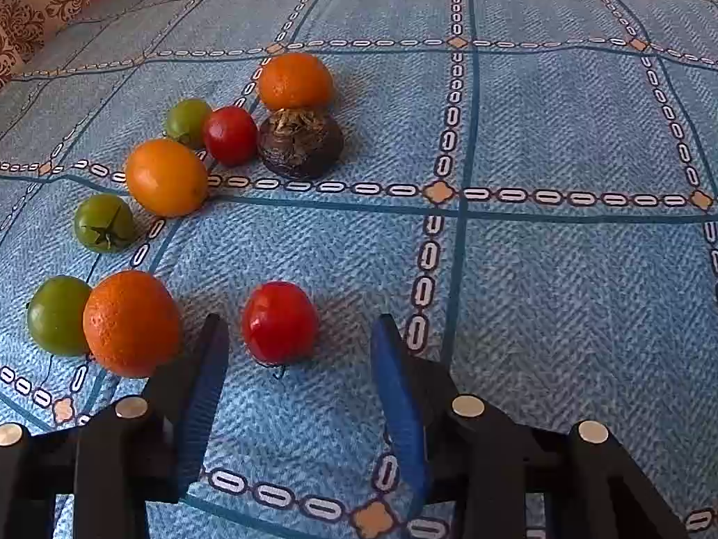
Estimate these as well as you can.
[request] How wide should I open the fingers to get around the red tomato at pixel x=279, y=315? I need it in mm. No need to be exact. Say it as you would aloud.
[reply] twenty-four millimetres
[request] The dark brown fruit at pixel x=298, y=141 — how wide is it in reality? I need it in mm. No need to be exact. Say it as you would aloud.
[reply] thirty-nine millimetres
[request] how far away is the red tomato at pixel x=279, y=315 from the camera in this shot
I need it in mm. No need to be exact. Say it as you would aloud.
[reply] one hundred thirty-two millimetres
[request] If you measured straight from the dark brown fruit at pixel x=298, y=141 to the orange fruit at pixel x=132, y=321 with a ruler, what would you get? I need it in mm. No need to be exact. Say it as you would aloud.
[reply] one hundred four millimetres
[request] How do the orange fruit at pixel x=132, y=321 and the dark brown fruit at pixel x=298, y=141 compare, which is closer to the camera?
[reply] the orange fruit
